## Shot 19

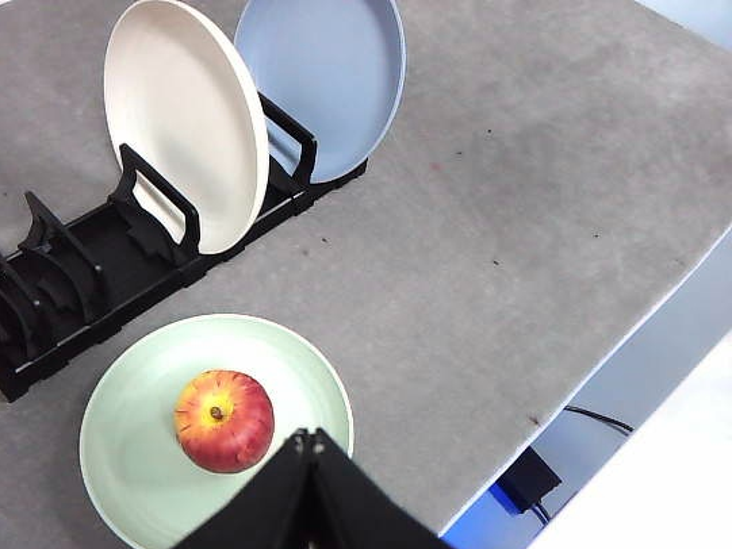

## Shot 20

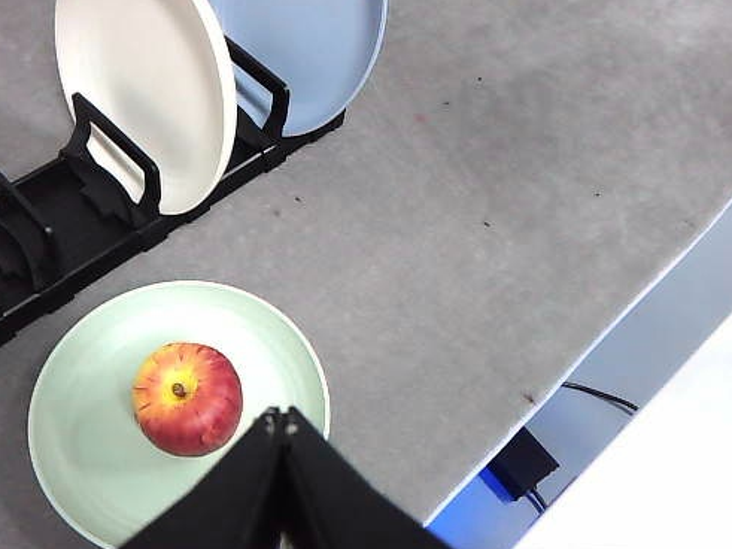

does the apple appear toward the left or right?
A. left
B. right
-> A
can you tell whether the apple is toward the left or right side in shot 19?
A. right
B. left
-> B
